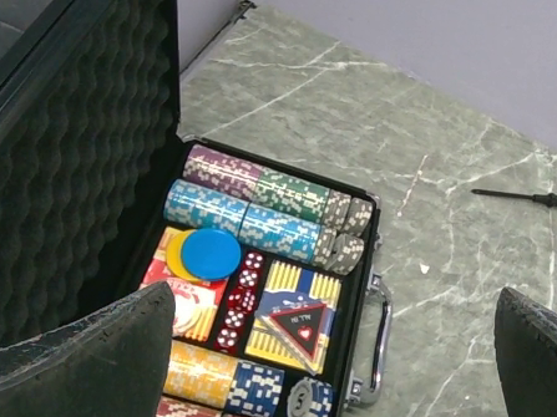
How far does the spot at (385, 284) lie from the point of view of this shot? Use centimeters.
52.7 centimeters.
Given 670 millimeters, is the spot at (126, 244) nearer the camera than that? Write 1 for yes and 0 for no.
1
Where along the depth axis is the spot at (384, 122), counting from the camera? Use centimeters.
65.1 centimeters.
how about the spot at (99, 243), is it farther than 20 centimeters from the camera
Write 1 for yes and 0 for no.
1
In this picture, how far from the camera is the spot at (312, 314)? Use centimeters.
45.7 centimeters.
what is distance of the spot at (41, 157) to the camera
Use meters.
0.313 meters.
